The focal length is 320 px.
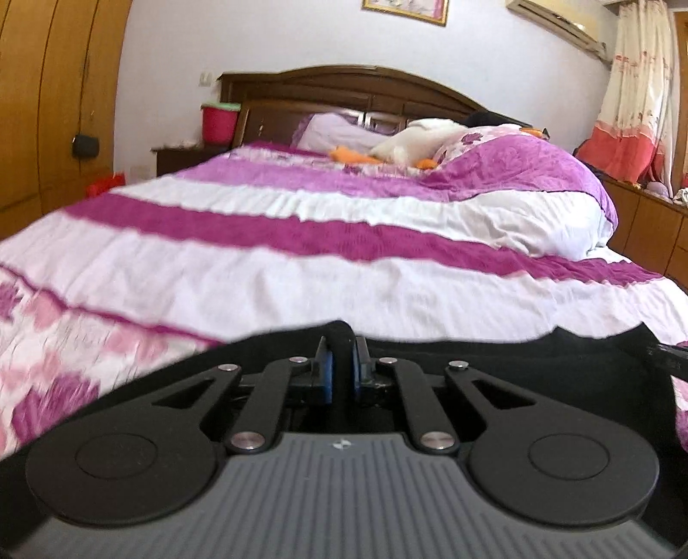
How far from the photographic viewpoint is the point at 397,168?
4.162ft

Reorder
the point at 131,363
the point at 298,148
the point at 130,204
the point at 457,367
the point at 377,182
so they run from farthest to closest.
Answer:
the point at 298,148 > the point at 377,182 > the point at 130,204 > the point at 131,363 > the point at 457,367

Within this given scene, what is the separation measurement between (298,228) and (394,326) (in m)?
0.293

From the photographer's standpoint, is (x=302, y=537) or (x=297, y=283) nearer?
(x=302, y=537)

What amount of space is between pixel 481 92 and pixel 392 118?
68.1 cm

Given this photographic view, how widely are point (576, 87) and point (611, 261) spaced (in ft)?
6.538

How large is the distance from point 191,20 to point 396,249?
2295 mm

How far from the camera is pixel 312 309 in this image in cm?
32.6

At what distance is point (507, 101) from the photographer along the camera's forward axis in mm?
1809

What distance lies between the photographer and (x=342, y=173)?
3.980ft

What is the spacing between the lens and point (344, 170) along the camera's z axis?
127.6cm

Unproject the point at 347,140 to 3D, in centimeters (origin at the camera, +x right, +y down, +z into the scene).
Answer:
(1.8, -72.0, 168.3)

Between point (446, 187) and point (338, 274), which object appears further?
point (446, 187)

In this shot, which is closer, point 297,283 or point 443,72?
point 297,283

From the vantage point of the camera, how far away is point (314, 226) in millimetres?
572

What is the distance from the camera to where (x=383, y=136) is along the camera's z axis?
5.678ft

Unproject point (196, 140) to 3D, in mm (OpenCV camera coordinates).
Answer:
(-1011, -890, 1911)

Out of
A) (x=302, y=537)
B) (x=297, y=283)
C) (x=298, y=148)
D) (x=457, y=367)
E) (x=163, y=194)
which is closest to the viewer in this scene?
(x=302, y=537)

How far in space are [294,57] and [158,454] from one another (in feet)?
7.197

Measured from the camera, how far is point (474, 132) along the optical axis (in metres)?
1.141

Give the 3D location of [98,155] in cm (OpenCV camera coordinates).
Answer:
(-171.9, -80.8, 165.3)

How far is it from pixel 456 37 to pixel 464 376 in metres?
2.331

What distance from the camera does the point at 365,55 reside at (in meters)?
1.719
